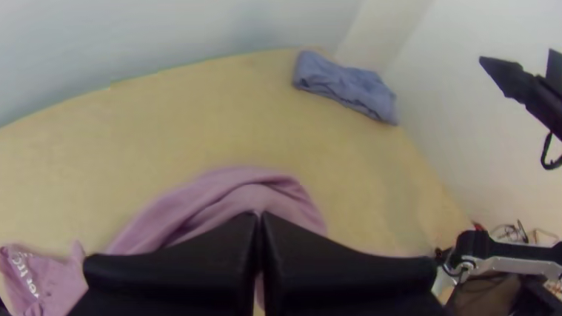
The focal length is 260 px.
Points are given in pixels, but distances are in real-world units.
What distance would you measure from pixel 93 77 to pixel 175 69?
18.3 cm

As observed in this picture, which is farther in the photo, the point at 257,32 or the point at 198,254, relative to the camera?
the point at 257,32

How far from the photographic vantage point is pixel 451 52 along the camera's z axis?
1.16 metres

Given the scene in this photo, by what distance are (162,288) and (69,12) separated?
1.601ft

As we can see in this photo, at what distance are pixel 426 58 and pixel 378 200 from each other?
1336 millimetres

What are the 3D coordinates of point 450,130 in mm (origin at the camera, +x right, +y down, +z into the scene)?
(972, -148, 1219)

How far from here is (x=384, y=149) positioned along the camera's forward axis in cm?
58.6

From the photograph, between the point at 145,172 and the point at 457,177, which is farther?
the point at 457,177

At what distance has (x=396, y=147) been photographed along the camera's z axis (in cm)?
60.8

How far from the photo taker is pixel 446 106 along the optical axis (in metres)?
1.24

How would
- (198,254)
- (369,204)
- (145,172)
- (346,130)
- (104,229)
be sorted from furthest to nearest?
1. (346,130)
2. (369,204)
3. (145,172)
4. (104,229)
5. (198,254)

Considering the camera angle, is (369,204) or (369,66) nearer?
(369,204)

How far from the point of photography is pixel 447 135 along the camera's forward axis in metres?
1.24

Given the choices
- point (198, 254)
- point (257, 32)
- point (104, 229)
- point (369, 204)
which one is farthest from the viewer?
point (257, 32)

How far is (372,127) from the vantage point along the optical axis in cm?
61.6

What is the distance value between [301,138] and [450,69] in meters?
1.26

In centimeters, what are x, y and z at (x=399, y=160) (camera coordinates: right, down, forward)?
(29.4, 0.6, 58.5)

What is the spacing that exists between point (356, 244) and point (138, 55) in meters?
0.57

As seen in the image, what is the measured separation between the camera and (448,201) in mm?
577

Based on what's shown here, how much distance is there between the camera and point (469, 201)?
1115 mm

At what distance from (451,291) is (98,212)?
0.69m

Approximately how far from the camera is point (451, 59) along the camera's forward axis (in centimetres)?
116.9

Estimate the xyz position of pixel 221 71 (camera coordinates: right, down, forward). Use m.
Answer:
(-0.131, -0.196, 0.542)
